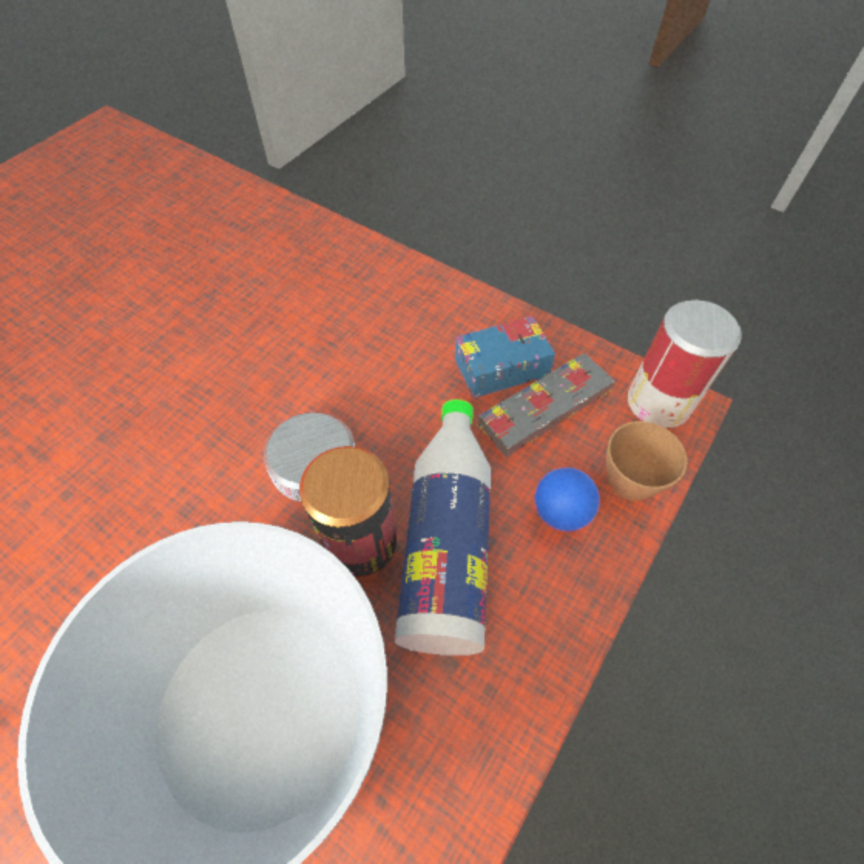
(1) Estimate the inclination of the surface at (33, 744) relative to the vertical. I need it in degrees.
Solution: roughly 5°
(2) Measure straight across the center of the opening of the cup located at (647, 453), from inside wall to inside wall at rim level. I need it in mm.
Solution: roughly 66 millimeters
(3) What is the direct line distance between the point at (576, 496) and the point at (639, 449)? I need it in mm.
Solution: roughly 111 millimeters
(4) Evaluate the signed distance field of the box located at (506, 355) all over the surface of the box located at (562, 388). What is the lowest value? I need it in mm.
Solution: roughly 6 millimeters
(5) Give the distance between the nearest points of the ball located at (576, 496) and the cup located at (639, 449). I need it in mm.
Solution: roughly 20 millimeters
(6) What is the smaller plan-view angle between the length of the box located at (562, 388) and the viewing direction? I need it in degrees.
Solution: roughly 55°
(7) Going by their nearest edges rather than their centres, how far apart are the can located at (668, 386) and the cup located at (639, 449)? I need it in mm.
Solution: roughly 33 millimeters
